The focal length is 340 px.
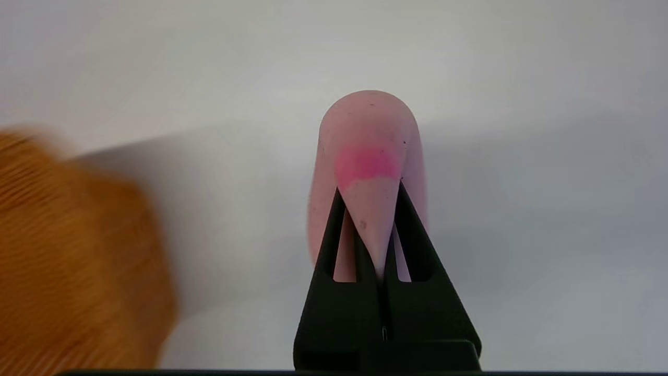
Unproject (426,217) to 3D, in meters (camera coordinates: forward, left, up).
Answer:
(0.239, -0.065, -0.020)

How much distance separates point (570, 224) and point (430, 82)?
133 mm

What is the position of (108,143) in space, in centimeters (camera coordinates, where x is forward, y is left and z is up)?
(27.1, 18.3, 3.7)

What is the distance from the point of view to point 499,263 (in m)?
0.236

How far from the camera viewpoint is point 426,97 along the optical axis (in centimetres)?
22.8

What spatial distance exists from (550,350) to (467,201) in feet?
0.407

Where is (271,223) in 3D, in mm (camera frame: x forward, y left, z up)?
(258, 49, -26)

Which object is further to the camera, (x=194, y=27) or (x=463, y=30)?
(x=194, y=27)

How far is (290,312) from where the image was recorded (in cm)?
26.6

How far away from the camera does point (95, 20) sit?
25.7 cm

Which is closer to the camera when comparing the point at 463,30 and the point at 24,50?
the point at 463,30

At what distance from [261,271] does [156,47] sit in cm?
18.9

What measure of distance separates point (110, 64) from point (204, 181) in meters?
0.117

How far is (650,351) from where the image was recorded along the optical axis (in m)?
0.228

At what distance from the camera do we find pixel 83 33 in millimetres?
260

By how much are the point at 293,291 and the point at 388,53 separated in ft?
0.620

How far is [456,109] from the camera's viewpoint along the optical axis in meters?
0.226

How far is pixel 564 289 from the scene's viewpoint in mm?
231

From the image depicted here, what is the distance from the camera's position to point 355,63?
232mm

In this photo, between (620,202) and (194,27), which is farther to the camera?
(194,27)

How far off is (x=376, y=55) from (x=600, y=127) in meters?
0.151
